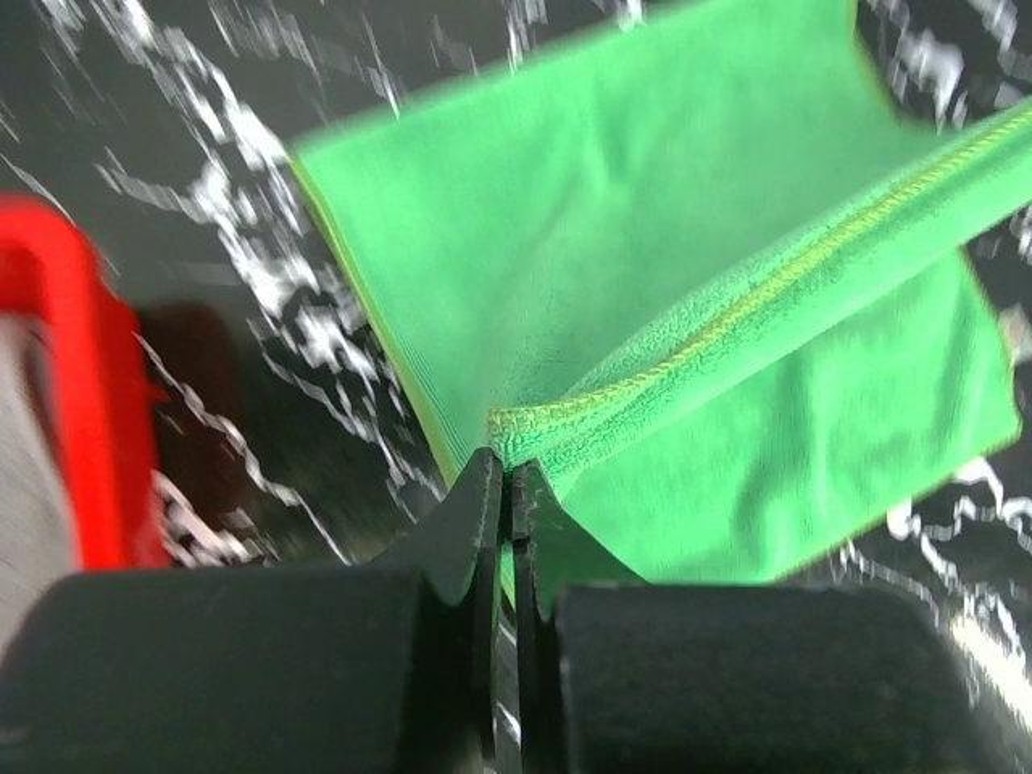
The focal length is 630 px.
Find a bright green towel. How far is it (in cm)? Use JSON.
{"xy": [653, 262], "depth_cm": 30.9}
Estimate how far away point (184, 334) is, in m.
0.278
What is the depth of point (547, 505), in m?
0.108
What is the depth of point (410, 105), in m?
0.300
